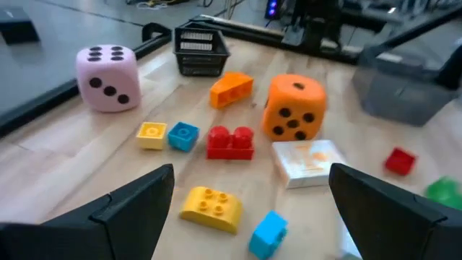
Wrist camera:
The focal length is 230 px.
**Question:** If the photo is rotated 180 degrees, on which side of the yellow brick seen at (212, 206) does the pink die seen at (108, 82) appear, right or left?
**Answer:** right

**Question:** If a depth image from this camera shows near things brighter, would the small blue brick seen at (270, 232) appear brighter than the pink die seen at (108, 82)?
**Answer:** yes

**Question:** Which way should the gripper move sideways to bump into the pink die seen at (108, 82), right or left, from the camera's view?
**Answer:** left

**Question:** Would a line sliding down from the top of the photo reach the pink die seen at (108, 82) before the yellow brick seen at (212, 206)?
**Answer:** yes

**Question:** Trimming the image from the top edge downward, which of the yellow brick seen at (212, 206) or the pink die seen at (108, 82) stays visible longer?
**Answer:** the yellow brick

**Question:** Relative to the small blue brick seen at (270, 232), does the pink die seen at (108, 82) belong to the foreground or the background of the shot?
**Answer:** the background

